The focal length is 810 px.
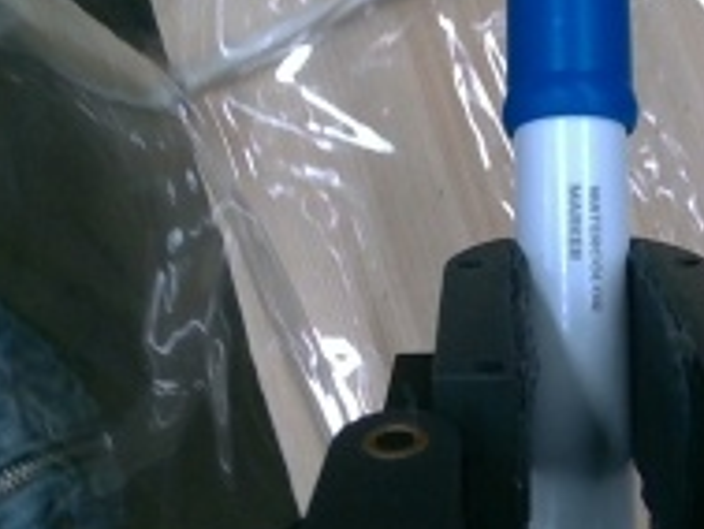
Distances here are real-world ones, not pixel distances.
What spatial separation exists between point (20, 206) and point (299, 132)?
0.15 m

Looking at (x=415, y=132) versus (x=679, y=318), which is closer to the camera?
(x=679, y=318)

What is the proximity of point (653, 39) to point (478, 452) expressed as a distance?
0.23 m

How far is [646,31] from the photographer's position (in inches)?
10.47

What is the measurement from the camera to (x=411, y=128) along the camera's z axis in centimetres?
28.0

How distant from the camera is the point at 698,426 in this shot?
73mm

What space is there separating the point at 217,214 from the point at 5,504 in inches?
5.09

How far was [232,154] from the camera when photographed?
0.29 m

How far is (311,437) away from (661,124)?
159 mm

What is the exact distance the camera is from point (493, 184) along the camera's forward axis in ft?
0.90

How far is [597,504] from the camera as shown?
9.7cm

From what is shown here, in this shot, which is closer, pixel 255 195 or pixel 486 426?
pixel 486 426

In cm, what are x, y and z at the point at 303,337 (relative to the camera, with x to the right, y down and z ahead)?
(-1.5, 2.4, 28.1)

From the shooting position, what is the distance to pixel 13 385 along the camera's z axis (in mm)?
332

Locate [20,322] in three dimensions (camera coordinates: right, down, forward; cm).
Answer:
(-12.8, 2.3, 34.8)

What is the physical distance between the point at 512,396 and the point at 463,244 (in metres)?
0.20

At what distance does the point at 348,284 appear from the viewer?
28.0 cm

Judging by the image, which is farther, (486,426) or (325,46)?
(325,46)

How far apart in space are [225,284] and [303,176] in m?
0.05

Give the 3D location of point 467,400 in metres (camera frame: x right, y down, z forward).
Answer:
(0.011, 0.013, 0.079)

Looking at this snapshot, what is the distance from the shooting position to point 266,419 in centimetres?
28.7
